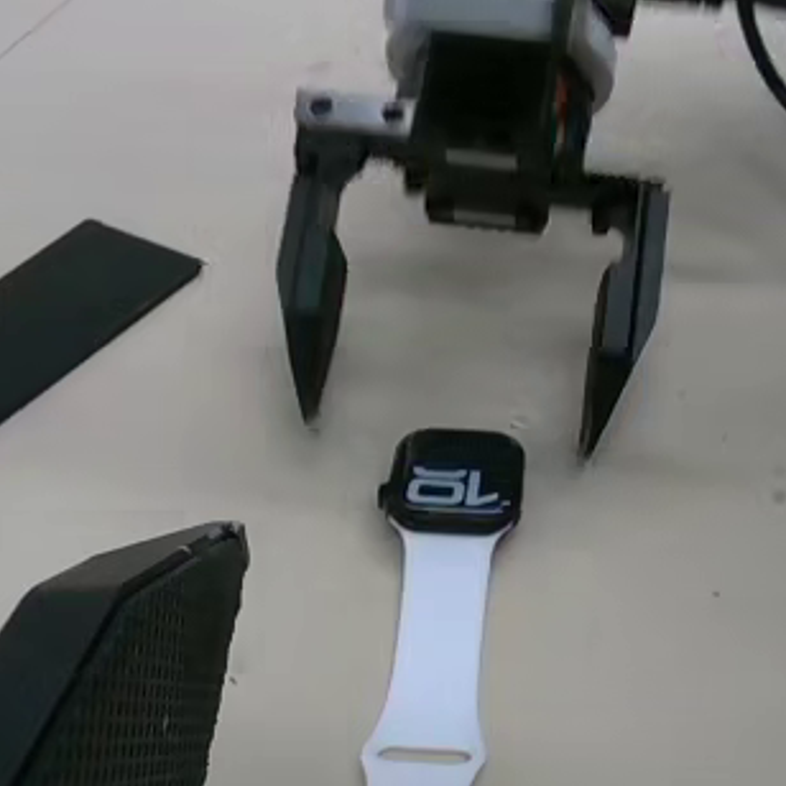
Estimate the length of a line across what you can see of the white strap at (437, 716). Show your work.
Physical span: about 2.2 cm
Endpoints: (384, 713), (478, 720)
Apparent span = sqrt((478 - 384)^2 + (720 - 713)^2) = 94 px
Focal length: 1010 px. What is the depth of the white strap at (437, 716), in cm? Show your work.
Distance from the camera = focal length * physical span / apparent span = 1010 * 2.2 / 94 = 23.6 cm
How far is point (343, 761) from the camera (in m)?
0.225
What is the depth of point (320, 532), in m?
0.272
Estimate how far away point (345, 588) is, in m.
0.259
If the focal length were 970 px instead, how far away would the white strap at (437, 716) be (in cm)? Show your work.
Distance from the camera = focal length * physical span / apparent span = 970 * 2.2 / 94 = 22.7 cm
